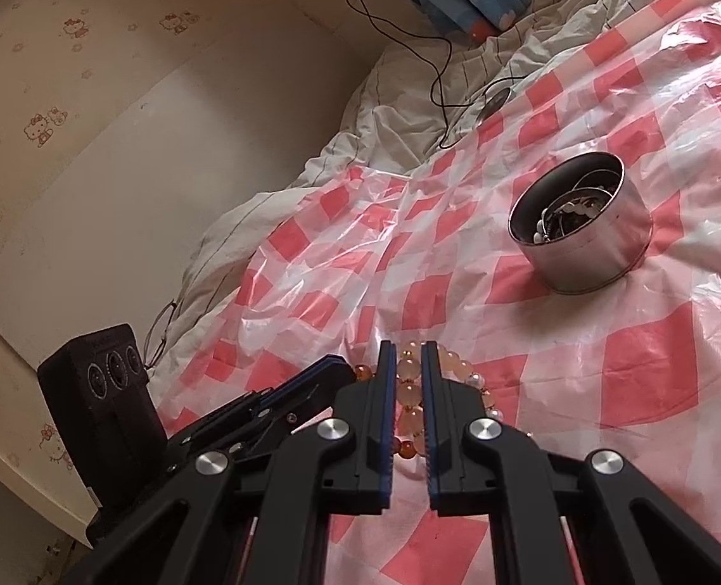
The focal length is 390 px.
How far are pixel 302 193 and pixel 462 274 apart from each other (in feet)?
1.252

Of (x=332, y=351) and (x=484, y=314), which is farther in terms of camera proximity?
(x=332, y=351)

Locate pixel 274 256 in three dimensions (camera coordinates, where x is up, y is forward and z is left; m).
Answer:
(0.052, 0.570, 0.129)

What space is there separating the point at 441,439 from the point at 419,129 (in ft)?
2.685

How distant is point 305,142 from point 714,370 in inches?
41.61

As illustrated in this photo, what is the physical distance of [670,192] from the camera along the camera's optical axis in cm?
19.0

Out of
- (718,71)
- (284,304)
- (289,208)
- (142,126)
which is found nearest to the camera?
(718,71)

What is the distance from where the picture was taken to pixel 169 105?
85.2cm

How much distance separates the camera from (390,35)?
86.6 cm

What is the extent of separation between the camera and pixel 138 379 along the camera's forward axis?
209mm

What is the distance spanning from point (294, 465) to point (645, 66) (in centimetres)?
42.8

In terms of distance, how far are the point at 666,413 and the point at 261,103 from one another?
1113mm

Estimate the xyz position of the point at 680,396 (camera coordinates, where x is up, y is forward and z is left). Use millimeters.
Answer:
(-49, 123, -136)

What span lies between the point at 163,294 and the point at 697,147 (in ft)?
3.003

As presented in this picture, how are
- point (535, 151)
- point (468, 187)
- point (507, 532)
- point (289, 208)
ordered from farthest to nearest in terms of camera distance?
point (289, 208)
point (468, 187)
point (535, 151)
point (507, 532)

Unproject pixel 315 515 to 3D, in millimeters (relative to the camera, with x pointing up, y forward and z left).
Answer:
(-38, 59, 9)

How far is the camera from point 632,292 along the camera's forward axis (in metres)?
0.185

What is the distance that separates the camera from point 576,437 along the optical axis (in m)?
0.165

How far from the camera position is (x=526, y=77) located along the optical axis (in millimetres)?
552

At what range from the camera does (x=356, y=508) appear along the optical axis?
0.069 m

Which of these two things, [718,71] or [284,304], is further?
[284,304]

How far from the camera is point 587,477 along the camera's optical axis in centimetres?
6.0
